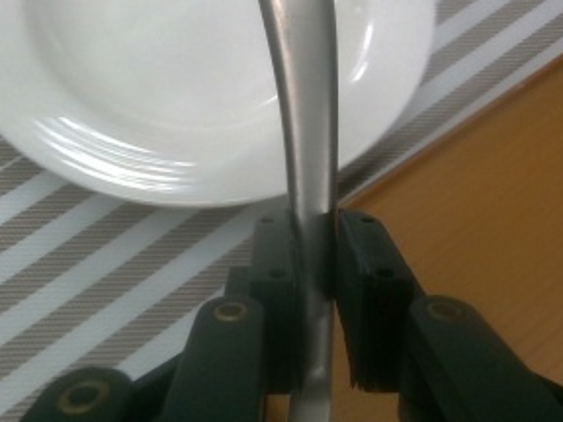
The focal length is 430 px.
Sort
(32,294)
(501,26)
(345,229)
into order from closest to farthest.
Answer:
(345,229) < (32,294) < (501,26)

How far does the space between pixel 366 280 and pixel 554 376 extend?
164 mm

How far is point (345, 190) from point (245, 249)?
0.179 feet

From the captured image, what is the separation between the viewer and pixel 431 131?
21.5 centimetres

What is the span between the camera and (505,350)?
0.199ft

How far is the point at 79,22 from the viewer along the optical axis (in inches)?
7.87

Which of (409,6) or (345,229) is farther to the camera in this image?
(409,6)

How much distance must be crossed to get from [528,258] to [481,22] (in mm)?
132

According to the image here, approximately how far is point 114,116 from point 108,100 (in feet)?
0.040

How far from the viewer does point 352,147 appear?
171 millimetres

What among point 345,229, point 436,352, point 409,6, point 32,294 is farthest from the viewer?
point 409,6

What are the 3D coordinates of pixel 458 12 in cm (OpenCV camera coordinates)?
(9.7, -10.9, 23.6)

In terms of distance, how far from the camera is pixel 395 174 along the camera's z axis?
0.633 ft

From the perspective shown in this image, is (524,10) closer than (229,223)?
No

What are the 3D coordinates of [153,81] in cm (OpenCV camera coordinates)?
(-6.1, -6.2, 20.1)

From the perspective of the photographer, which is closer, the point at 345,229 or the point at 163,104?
the point at 345,229

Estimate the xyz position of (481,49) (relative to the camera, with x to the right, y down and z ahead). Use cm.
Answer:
(10.8, -8.7, 23.2)

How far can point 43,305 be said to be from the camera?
0.171m

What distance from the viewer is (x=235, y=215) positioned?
0.192m

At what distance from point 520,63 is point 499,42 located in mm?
17

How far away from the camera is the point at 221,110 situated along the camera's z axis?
0.199 m

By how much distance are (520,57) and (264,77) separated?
0.142 metres

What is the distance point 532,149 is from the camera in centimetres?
21.5
